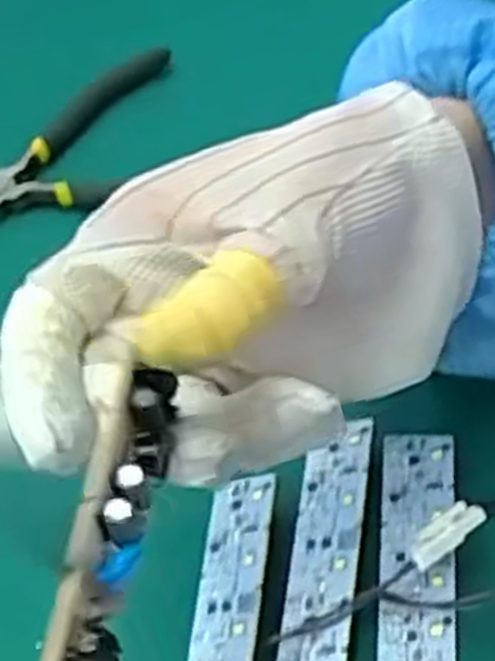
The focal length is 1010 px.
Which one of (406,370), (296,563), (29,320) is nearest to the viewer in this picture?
(29,320)

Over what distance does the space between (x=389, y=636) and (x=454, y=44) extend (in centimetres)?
17.7

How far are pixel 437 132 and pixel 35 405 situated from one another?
0.122m

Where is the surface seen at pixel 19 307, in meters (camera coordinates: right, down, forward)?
(-0.055, -0.005, 0.255)

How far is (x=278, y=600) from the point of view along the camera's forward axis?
1.028 feet

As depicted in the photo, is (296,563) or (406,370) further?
(296,563)

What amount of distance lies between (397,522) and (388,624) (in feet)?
0.120

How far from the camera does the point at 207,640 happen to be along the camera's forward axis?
1.018ft

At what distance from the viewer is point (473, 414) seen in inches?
14.85

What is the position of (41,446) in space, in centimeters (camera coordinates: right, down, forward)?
(-4.7, 2.7, 23.4)

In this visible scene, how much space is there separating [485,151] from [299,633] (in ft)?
0.506

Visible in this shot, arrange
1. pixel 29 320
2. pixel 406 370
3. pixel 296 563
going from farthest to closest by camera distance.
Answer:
pixel 296 563
pixel 406 370
pixel 29 320

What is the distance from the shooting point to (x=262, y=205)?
244 millimetres

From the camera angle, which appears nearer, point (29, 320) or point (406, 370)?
point (29, 320)

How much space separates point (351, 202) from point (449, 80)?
76 millimetres

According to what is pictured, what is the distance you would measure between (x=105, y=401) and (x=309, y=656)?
11.1cm

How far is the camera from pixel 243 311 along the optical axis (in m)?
0.228

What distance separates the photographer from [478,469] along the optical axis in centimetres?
37.5

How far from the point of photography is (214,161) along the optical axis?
0.866 ft

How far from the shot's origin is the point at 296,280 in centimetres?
23.9

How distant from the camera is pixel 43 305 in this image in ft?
0.833

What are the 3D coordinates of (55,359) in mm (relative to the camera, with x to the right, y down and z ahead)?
(-45, 7, 245)
